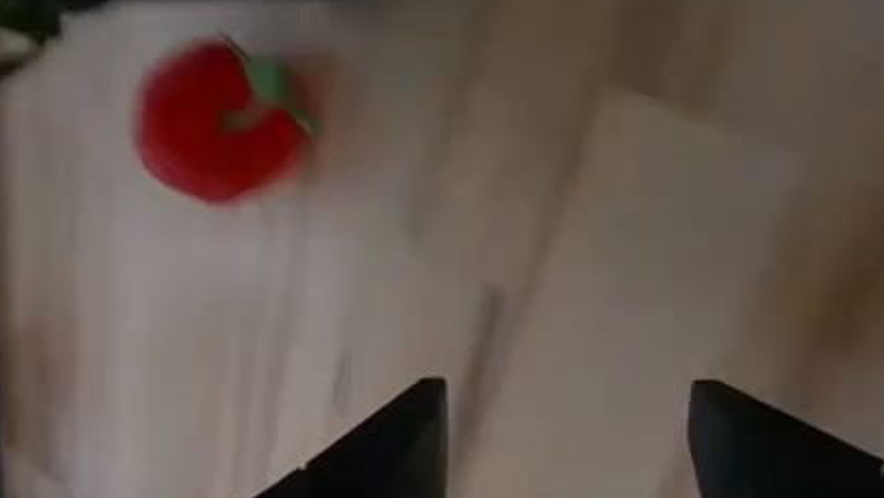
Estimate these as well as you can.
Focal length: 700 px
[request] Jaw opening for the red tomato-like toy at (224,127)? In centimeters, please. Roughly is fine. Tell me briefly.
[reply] The true width of the red tomato-like toy at (224,127) is 4cm.
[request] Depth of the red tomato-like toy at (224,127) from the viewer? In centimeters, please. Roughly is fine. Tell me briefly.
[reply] Seen from the camera, the red tomato-like toy at (224,127) lies at a depth of 16cm.
